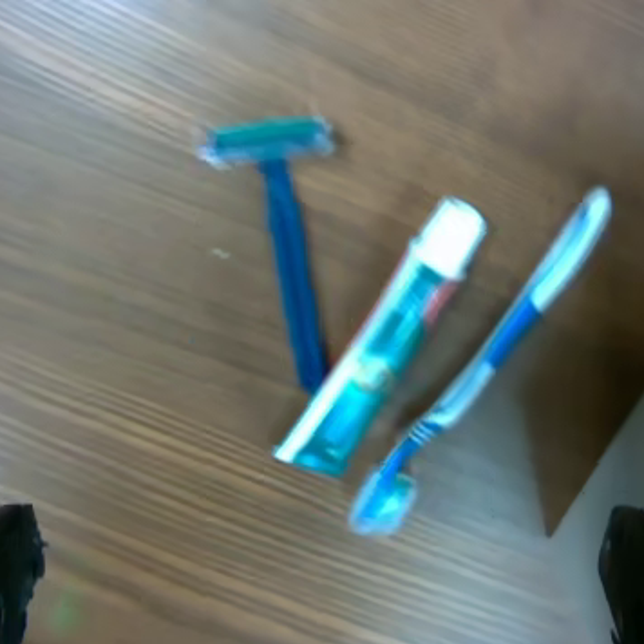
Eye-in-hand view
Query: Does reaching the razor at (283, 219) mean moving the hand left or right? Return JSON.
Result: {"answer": "left"}
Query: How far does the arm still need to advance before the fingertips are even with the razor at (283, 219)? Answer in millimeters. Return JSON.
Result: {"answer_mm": 153}
